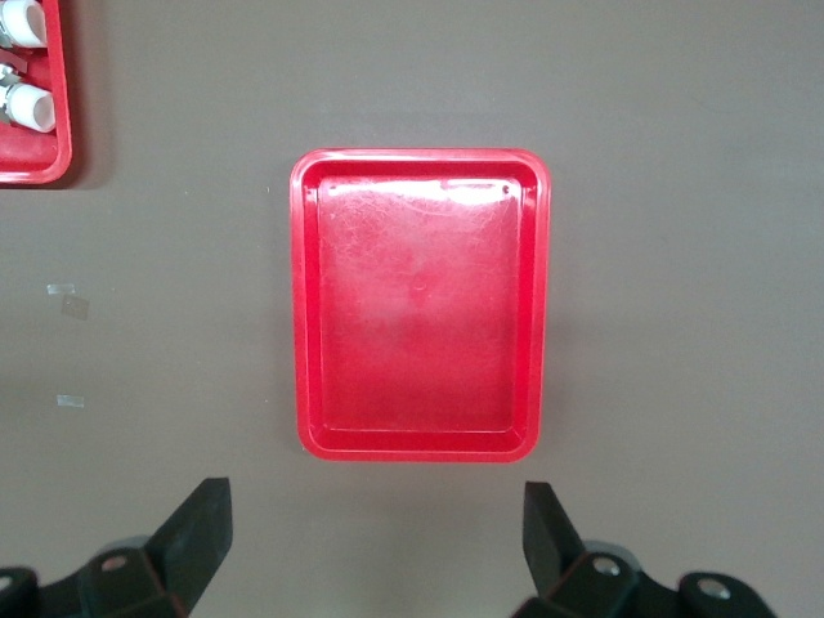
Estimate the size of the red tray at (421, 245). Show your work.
Actual size ≈ 33.0 cm
Edges: (420, 149), (420, 460)
Size in pixels = 460 - 149 = 311 px
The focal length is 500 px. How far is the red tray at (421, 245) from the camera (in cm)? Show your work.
Depth = focal length · actual size / size in pixels = 500 · 33.0 / 311 = 53.1 cm
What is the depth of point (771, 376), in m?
0.555
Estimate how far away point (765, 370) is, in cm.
55.4
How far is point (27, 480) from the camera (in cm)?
59.5
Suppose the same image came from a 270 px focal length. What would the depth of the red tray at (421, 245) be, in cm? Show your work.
Depth = focal length · actual size / size in pixels = 270 · 33.0 / 311 = 28.6 cm
